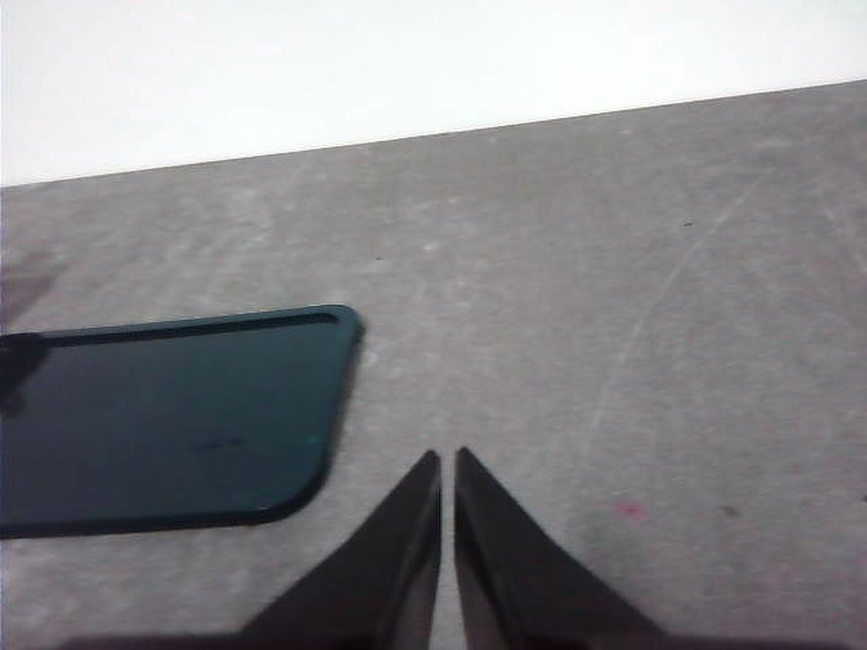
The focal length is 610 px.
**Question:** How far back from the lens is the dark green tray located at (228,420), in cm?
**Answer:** 31.9cm

